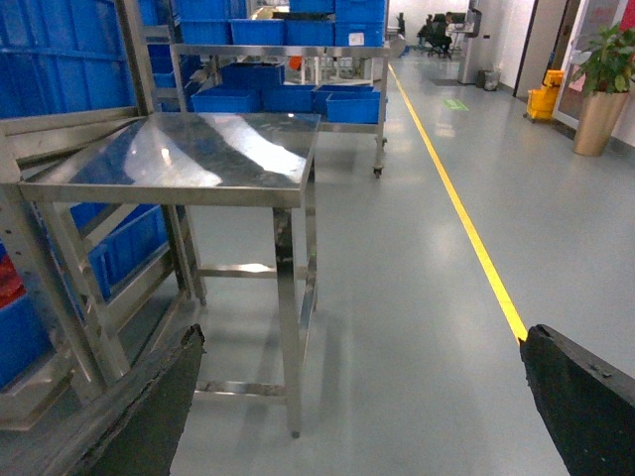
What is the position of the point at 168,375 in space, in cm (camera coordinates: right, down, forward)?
(-3.2, 2.6, 8.0)

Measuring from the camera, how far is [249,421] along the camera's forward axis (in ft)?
3.903

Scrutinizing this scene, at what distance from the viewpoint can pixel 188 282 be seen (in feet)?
5.270

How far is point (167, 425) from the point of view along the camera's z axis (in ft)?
0.270

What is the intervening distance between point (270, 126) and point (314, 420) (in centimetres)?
87.5

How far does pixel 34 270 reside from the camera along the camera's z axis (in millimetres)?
818

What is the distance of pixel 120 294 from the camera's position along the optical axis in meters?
1.240

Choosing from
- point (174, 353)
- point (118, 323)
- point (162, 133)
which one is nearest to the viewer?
point (174, 353)

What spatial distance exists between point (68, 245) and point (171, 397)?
0.903m

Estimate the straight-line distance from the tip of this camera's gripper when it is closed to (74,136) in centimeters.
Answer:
104.9

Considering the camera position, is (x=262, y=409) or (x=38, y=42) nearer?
(x=38, y=42)

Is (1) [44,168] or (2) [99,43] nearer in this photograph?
(1) [44,168]

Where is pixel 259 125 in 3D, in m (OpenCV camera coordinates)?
(-0.188, -0.348, 1.152)

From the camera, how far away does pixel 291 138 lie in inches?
40.73

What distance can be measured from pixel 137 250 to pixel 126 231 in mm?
102

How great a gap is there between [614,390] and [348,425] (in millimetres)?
1211

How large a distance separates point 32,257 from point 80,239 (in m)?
0.094

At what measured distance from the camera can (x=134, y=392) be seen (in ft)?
0.242

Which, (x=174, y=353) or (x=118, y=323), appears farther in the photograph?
(x=118, y=323)

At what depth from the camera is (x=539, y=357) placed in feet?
0.308

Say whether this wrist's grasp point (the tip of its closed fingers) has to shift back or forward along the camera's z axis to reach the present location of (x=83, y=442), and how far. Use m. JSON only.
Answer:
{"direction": "back", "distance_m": 0.038}

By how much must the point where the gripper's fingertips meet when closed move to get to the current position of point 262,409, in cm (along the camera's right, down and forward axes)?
(-20.0, 48.0, 112.7)

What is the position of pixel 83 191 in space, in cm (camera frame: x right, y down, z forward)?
(-45.8, -10.3, 75.6)

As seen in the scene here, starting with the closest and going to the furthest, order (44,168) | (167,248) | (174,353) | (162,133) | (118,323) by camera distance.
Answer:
(174,353), (44,168), (162,133), (118,323), (167,248)

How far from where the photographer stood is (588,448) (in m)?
0.079

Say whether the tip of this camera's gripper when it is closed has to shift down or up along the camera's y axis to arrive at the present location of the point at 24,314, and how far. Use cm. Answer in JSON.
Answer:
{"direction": "down", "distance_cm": 13.5}

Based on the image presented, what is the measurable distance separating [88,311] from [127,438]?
100.5 cm
